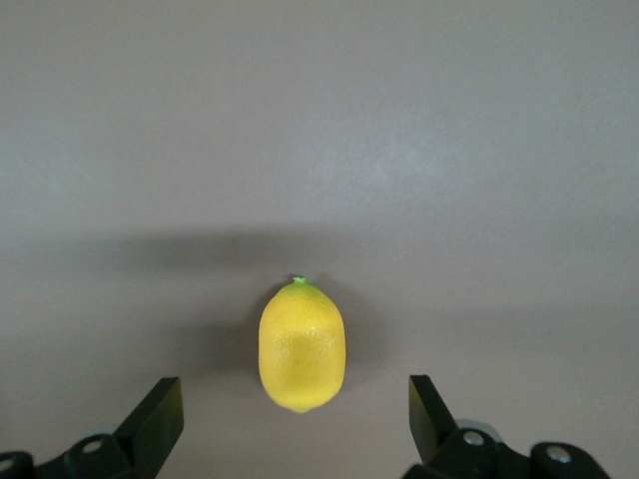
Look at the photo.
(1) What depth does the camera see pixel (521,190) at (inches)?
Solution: 11.1 inches
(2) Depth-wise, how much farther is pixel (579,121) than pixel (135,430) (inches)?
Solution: 6.4 inches
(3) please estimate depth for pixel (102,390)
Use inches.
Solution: 11.6 inches
